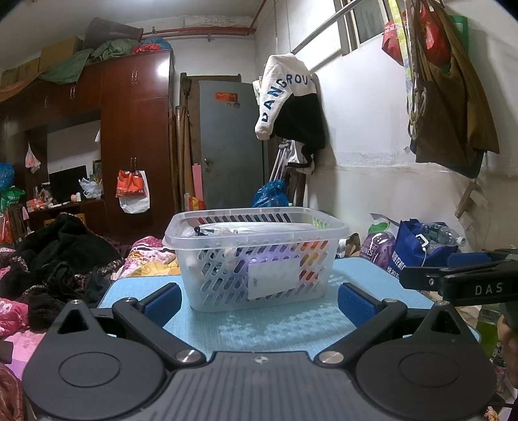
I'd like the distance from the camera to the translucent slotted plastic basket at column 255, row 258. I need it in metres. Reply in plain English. The translucent slotted plastic basket at column 255, row 258 lies at roughly 0.341 m from the camera.
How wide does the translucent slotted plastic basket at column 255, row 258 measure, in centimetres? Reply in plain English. The width of the translucent slotted plastic basket at column 255, row 258 is 24.2 cm.
